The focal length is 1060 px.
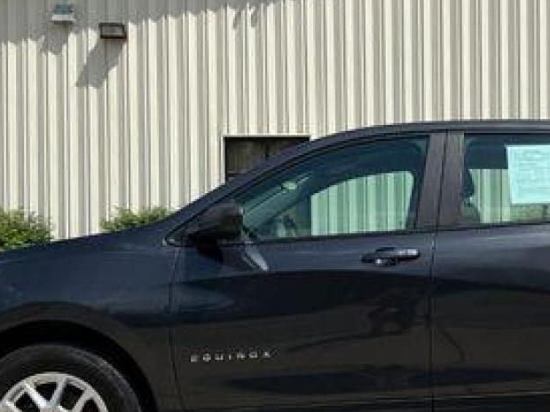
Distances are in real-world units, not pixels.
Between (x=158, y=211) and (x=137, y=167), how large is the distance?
2.66ft

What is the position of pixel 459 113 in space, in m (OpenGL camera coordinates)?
(2.51, 1.26, -14.27)

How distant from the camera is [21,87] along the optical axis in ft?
48.9

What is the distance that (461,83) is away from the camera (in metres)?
14.3

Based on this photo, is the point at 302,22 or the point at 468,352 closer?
the point at 468,352

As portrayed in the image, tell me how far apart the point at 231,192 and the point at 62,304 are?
885mm

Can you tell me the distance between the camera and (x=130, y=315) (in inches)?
184

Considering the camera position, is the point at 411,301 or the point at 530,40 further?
the point at 530,40

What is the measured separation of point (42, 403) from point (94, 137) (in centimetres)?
1034

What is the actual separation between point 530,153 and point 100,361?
2.15 metres

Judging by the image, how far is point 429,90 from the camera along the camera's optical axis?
1435 cm

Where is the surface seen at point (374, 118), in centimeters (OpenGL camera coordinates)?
(137, 120, -1450)

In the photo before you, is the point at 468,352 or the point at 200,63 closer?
the point at 468,352

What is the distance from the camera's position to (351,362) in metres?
4.56

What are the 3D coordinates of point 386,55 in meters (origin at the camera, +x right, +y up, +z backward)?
(1.52, 2.05, -14.39)

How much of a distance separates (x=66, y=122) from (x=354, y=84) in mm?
3955

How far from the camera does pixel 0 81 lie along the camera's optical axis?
14.9 metres

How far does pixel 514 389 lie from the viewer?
4518mm

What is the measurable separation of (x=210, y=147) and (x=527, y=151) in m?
10.0

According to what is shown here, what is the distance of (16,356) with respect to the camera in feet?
15.6

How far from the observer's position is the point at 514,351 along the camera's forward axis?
451 cm
